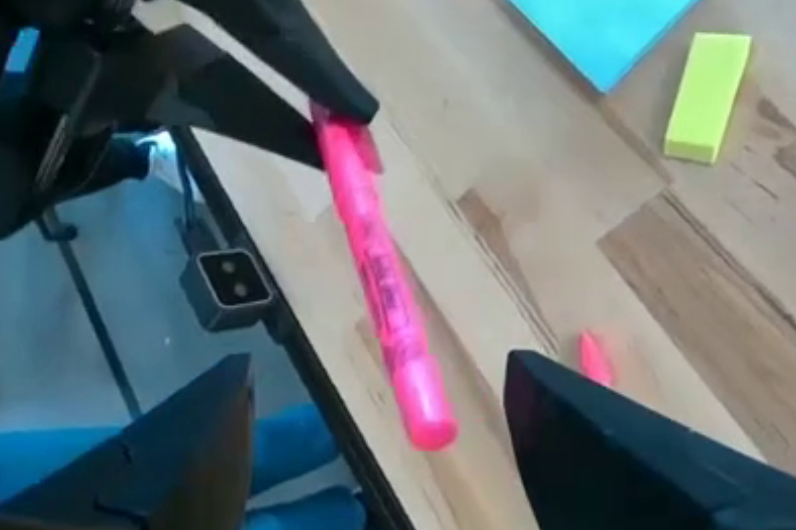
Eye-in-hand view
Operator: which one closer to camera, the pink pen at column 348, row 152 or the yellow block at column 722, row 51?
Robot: The pink pen is closest.
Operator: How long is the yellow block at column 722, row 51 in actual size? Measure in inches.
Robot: My estimate is 2.0 in.
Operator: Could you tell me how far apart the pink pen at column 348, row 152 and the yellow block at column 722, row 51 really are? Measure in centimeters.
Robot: ~19.0 cm
